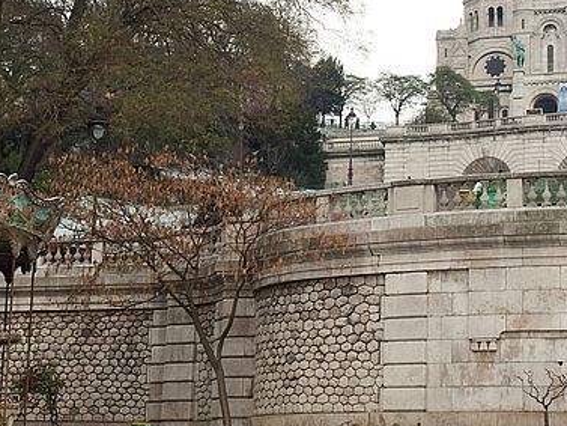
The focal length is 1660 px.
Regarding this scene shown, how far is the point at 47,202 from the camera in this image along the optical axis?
29956 millimetres

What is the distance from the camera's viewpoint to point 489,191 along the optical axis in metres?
30.7

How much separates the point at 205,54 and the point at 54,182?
518 centimetres

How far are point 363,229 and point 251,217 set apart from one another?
2956 millimetres

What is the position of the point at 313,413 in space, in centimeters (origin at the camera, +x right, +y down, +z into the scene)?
(57, 379, 3160)

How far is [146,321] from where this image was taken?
123 feet

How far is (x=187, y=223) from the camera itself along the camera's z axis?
3490cm

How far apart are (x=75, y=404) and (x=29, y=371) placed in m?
4.24

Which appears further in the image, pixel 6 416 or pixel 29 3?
pixel 29 3

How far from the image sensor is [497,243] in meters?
30.1

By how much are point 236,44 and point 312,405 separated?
10143 mm

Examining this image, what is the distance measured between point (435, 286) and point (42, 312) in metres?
11.7

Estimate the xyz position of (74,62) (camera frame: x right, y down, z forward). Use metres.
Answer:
(-4.65, -3.34, 36.64)

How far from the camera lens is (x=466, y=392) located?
3006 centimetres

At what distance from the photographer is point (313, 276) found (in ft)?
106

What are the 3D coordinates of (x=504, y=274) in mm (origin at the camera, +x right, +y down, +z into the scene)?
(3986, 1108, 30043)

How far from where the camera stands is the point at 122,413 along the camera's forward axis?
123 feet

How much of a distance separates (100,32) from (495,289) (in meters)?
11.4

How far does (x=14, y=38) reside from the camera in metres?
39.9

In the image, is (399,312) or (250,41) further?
(250,41)
